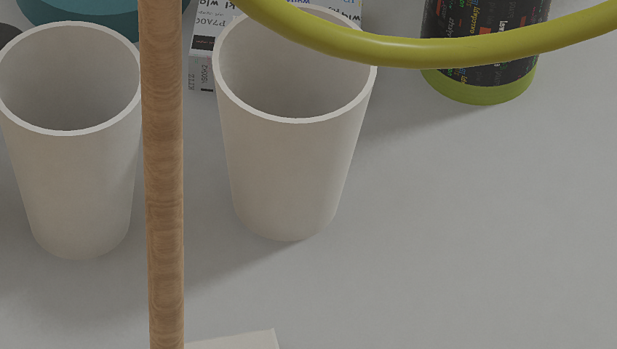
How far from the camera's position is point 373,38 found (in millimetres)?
590

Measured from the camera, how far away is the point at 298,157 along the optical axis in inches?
30.29

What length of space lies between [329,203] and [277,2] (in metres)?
0.266

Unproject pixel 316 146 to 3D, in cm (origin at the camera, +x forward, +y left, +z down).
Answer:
(76.5, -0.4, -1.3)

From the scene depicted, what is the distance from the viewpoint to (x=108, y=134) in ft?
2.431

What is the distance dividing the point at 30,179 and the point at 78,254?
5.9 centimetres

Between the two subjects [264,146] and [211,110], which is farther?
[211,110]

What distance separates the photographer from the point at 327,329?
31.50 inches

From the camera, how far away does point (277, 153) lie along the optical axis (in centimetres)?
76.8

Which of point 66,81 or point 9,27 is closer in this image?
point 66,81

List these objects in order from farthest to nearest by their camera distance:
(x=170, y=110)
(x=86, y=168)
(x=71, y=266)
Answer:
1. (x=71, y=266)
2. (x=86, y=168)
3. (x=170, y=110)

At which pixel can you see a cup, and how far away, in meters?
(74, 164), 0.750 meters

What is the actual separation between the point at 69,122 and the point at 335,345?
0.166 m

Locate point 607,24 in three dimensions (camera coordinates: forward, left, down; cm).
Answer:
(60.6, -10.6, -5.4)

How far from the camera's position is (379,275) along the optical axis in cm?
82.1

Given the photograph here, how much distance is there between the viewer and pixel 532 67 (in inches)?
35.20

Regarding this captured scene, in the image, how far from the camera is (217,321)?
80.0 centimetres

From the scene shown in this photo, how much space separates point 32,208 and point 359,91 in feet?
0.531
